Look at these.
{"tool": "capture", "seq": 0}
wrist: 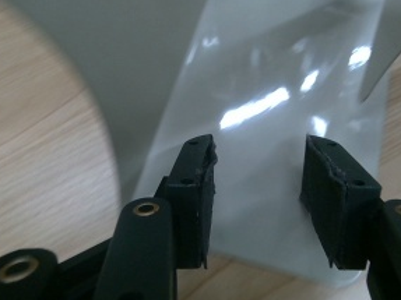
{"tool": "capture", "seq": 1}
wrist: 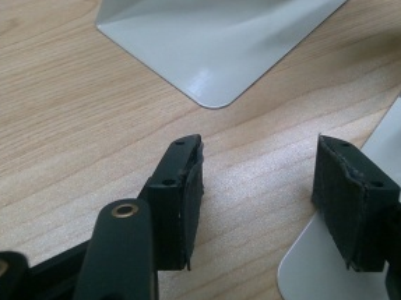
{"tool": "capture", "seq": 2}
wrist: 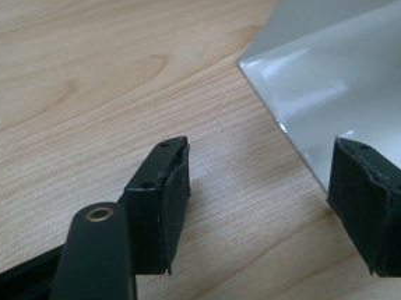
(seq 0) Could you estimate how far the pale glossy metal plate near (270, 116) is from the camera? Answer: 4.7 inches
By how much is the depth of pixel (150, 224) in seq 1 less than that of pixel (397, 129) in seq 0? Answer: 1.9 inches
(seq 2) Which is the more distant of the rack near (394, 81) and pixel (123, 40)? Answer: Pixel (123, 40)
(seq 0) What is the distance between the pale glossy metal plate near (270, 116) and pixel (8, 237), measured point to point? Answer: 4.1 inches
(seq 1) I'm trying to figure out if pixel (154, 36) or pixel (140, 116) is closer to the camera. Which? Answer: Pixel (140, 116)
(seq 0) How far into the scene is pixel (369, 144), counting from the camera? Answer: 4.4 inches
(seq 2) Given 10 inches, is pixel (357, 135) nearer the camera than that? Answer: Yes
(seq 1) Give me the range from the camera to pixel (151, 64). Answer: 5.7 inches
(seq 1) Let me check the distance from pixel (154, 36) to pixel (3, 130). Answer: 3.1 inches
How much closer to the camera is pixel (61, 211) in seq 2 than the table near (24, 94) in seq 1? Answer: 1.1 inches
